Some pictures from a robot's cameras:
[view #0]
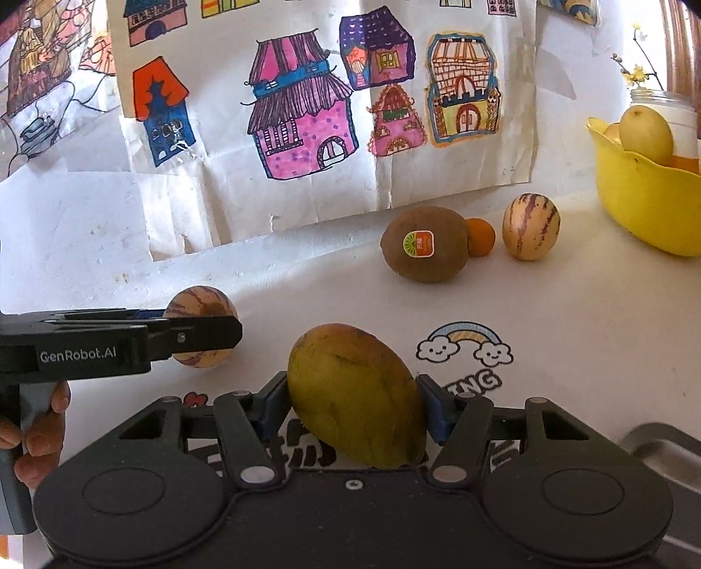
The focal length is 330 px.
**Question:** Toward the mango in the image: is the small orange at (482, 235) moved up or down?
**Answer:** down

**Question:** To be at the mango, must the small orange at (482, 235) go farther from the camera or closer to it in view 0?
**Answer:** closer

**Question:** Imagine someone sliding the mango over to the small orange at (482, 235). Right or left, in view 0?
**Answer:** right

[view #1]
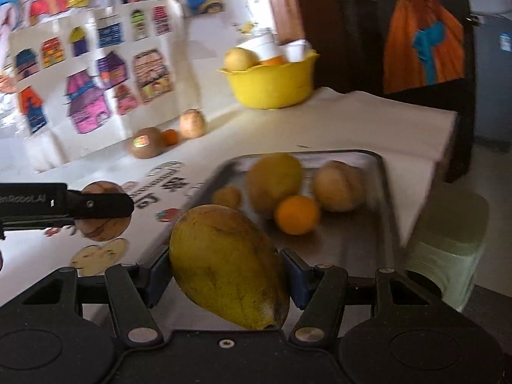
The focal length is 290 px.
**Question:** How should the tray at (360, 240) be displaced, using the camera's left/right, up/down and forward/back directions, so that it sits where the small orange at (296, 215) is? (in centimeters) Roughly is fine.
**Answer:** left: 5; up: 2; forward: 2

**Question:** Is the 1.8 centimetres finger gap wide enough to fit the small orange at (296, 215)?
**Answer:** nope

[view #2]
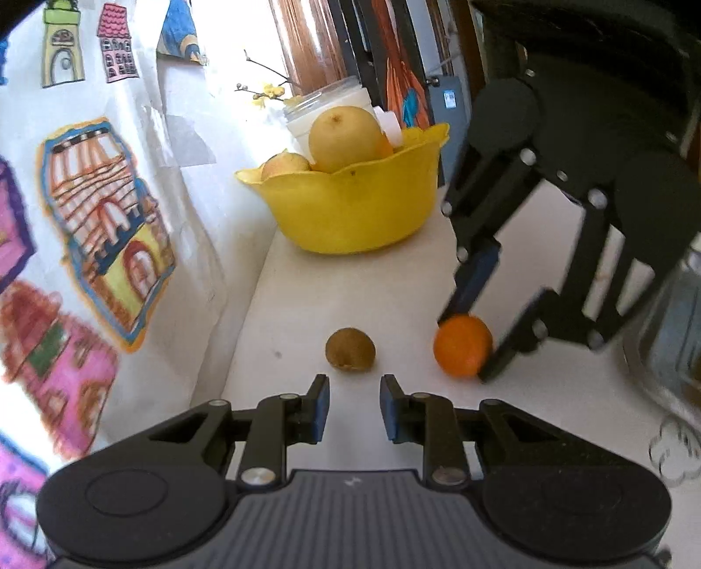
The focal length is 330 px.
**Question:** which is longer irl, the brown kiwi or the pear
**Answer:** pear

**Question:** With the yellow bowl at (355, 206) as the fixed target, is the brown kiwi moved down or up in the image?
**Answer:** up

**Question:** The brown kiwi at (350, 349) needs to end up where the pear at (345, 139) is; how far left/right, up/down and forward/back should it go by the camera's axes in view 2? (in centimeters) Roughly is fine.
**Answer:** left: 0; up: 14; forward: 3

